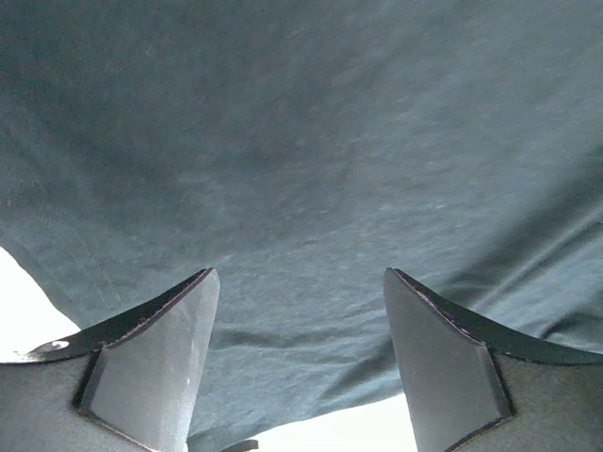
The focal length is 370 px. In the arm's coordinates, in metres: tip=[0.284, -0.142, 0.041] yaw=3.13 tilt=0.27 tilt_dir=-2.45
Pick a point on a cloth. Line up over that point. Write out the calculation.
Cloth: at (298, 148)
Spot straight below the gripper: (287, 230)
Offset right in the image ≈ 0.006 m
Offset up in the image ≈ 0.042 m
Image right, in the arm's axes = (cos(yaw), sin(yaw)) = (cos(3.13), sin(3.13)) = (-1.000, 0.012)
Image up, in the arm's axes = (-sin(yaw), cos(yaw)) = (-0.012, -1.000)
Move = offset right · image right + offset up · image up = 0.006 · (-1.000, 0.012) + 0.042 · (-0.012, -1.000) = (-0.007, -0.042) m
New position = tip + move = (0.284, -0.142) + (-0.007, -0.042) = (0.277, -0.184) m
Length of the move = √((-0.007)² + (-0.042)²) = 0.043 m
Lined up before moving (within 0.02 m)? 0.043 ≥ 0.02, so no
